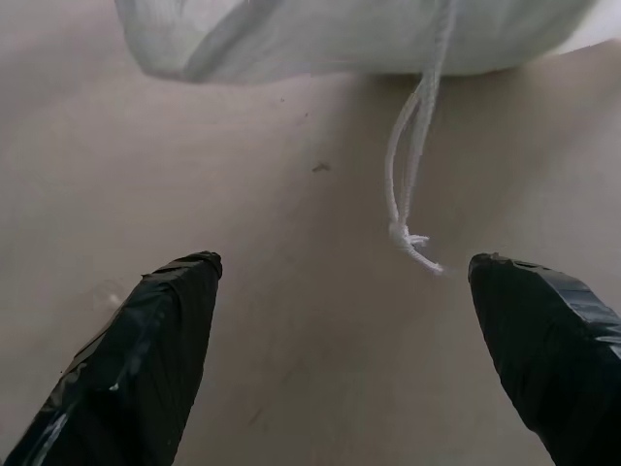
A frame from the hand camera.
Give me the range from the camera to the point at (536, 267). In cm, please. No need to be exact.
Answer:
8 cm.
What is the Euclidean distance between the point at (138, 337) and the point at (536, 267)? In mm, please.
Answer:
78 mm.
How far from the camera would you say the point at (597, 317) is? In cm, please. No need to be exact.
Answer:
6 cm.
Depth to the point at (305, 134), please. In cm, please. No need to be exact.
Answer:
20 cm.
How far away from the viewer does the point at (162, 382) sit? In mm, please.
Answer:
63 mm.
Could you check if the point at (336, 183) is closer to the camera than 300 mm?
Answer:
Yes.
